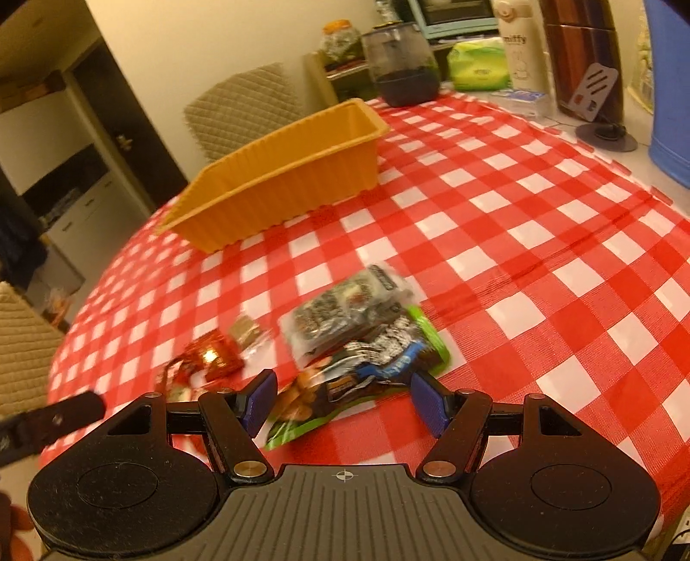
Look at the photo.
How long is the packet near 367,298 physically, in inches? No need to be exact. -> approximately 3 in
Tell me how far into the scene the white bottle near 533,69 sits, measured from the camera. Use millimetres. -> approximately 339 mm
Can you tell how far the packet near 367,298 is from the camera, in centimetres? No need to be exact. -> approximately 19 cm
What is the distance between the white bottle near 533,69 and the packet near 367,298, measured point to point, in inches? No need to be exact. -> approximately 19 in
